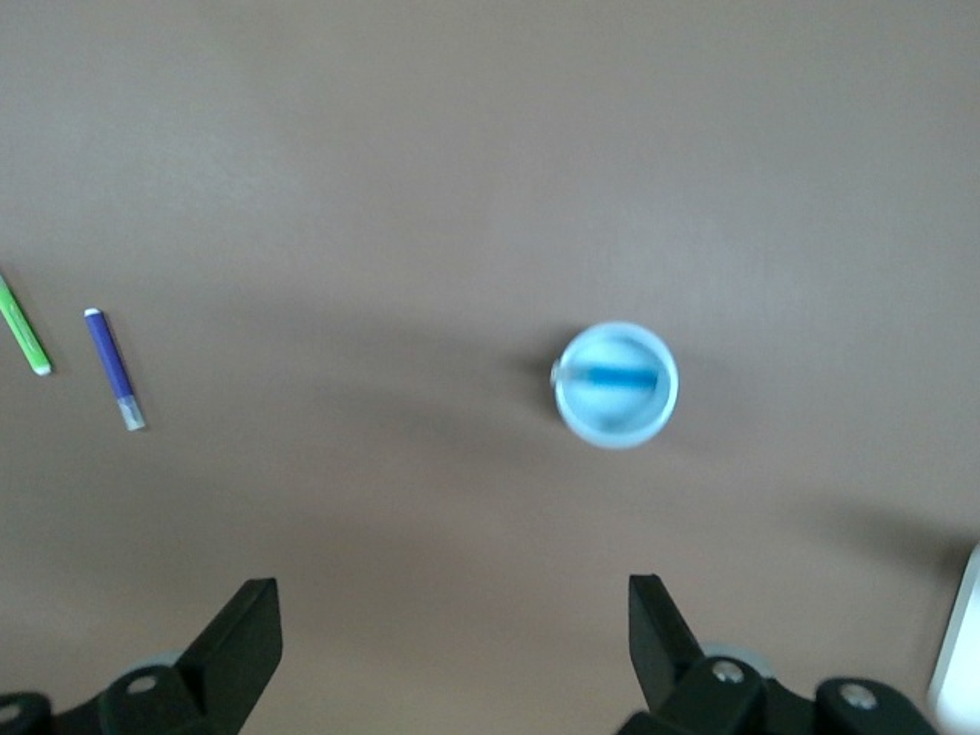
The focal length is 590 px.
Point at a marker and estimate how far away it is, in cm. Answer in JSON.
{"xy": [97, 322], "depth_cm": 60.5}
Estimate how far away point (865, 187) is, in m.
0.486
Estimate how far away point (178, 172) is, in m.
0.582
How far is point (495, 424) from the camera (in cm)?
55.9
